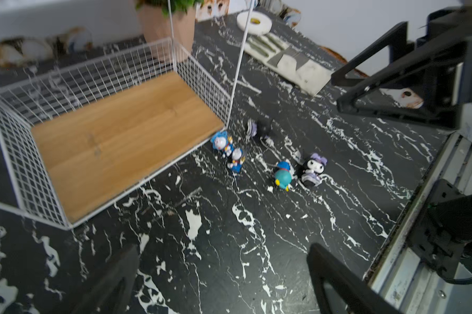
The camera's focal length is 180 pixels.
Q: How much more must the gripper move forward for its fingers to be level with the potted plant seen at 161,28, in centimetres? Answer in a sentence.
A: In the gripper's forward direction, the gap from the tips to the potted plant seen at 161,28 measures 36.9 cm.
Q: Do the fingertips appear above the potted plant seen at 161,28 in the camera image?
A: No.
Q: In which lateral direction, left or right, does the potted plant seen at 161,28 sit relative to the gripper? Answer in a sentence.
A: To grasp the potted plant seen at 161,28, the jaws have to slide left.
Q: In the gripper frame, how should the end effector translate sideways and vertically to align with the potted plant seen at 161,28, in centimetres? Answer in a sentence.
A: The sideways and vertical offset from the gripper's axis to the potted plant seen at 161,28 is 12.7 cm left and 13.8 cm up.
